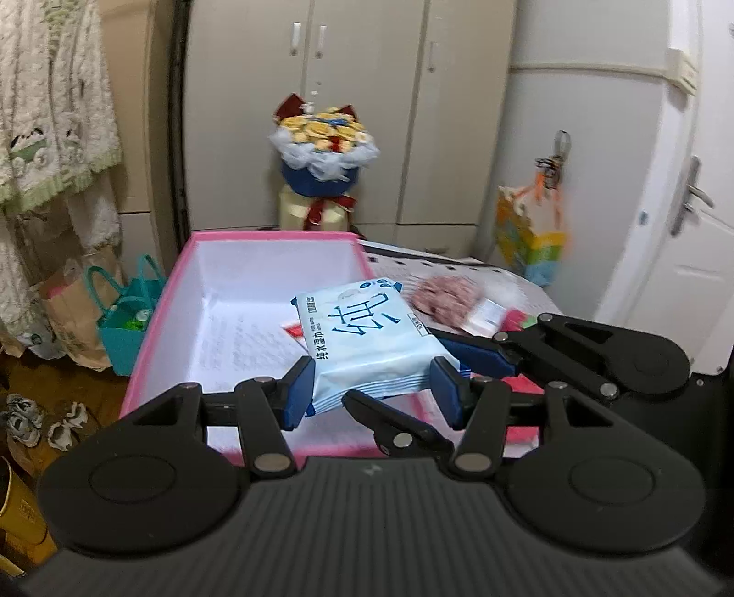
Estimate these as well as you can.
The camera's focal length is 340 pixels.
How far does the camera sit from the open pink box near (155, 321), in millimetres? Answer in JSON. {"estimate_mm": 245}
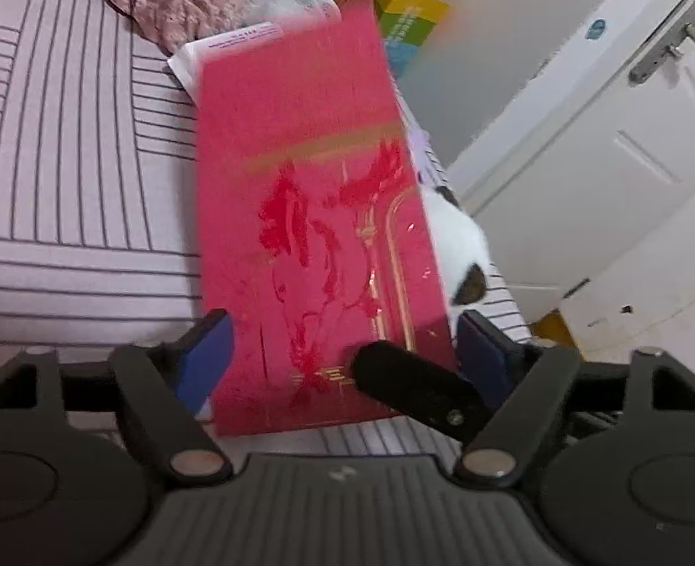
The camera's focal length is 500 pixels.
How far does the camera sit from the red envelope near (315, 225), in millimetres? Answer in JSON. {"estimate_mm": 184}
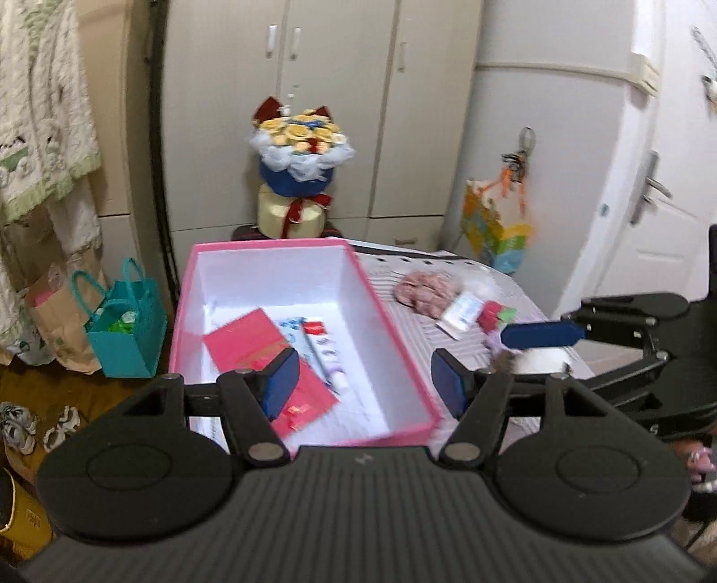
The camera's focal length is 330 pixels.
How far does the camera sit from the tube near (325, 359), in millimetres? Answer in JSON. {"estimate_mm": 387}
